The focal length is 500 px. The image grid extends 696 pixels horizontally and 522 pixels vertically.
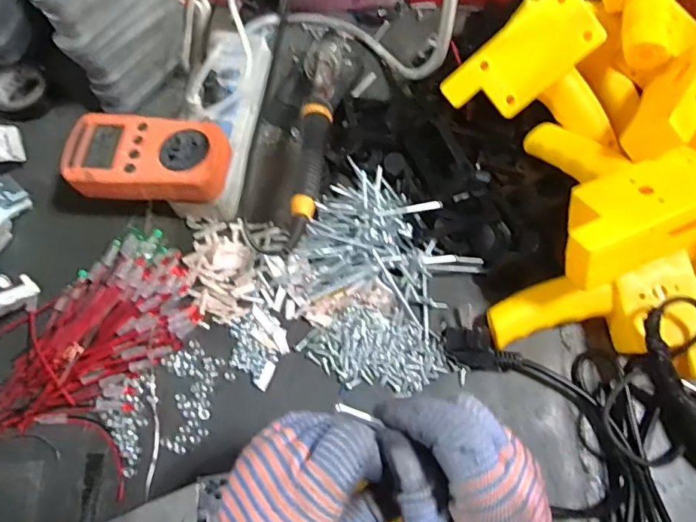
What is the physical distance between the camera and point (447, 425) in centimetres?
21.5

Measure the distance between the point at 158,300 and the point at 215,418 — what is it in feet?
0.360

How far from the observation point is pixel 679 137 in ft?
1.132

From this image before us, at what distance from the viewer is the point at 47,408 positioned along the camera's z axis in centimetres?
40.8

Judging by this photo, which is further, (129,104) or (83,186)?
(129,104)

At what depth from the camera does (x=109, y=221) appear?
19.21 inches

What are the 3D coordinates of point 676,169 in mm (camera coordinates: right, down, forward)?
(237, -66, 353)

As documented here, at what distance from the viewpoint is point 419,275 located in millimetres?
428

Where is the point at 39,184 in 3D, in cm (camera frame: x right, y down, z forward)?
(-30.1, -7.5, 51.1)

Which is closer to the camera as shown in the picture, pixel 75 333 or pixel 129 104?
pixel 75 333

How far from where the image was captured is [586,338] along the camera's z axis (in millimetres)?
412

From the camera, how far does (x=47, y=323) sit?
0.436 meters

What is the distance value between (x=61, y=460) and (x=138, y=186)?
0.222 meters

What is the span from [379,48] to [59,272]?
1.247 feet

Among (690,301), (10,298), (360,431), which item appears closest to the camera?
(360,431)

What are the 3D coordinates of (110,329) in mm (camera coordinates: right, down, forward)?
(-198, 57, 430)

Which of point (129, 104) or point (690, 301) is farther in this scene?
point (129, 104)

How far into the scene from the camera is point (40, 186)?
51.1 cm

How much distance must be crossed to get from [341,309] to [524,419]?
0.169 m

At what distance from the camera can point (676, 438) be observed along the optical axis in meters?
0.371

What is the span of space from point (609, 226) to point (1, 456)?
1.580 feet

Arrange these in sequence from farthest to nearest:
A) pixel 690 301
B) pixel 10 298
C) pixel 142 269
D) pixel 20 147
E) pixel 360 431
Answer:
pixel 20 147 → pixel 142 269 → pixel 10 298 → pixel 690 301 → pixel 360 431

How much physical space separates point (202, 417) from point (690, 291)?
0.387m
